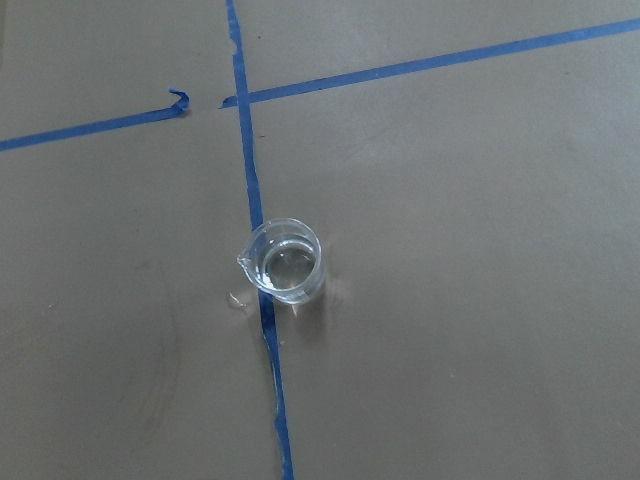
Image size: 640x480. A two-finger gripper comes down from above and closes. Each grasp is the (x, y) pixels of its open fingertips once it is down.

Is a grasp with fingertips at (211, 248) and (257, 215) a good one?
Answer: No

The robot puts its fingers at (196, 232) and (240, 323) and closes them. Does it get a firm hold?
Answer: No

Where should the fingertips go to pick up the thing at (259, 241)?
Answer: [[243, 227], [294, 316]]

